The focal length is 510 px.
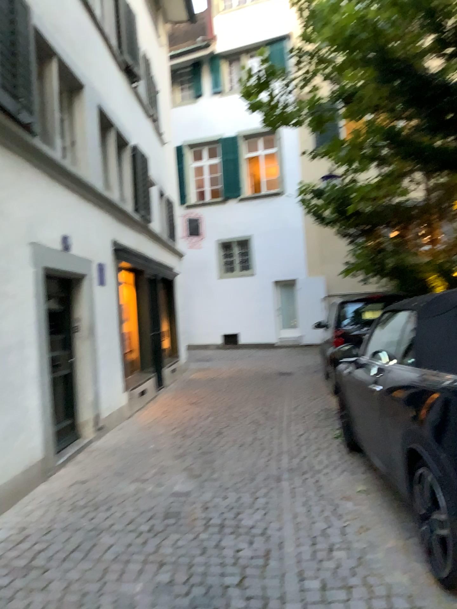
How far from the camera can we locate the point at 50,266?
489 centimetres

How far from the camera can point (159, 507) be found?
366 cm

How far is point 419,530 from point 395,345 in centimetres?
108

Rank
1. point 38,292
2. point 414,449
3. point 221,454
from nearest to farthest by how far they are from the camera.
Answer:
point 414,449 < point 38,292 < point 221,454

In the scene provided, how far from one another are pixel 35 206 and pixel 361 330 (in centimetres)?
307

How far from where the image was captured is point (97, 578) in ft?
8.72

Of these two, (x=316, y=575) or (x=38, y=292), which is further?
(x=38, y=292)

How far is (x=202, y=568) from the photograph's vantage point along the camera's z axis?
109 inches

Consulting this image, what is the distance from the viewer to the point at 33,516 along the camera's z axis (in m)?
3.57

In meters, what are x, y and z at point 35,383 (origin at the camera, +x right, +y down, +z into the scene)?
(-1.65, 0.73, 4.35)

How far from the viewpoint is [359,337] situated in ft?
14.0

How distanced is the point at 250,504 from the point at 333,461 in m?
1.12

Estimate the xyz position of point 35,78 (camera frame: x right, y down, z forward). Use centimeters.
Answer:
(-171, -196, 452)

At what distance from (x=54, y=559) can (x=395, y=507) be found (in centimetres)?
216

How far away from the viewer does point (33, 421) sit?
4262 millimetres

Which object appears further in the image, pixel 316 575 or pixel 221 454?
pixel 221 454

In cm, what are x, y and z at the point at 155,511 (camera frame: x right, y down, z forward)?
(-51, 150, 356)

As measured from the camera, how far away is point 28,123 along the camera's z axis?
4.21 meters

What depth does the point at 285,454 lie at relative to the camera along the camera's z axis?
4.81m

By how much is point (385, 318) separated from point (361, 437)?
1045mm

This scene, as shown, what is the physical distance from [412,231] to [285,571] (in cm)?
249

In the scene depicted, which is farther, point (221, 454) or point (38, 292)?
point (221, 454)

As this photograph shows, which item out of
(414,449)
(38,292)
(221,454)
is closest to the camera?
(414,449)
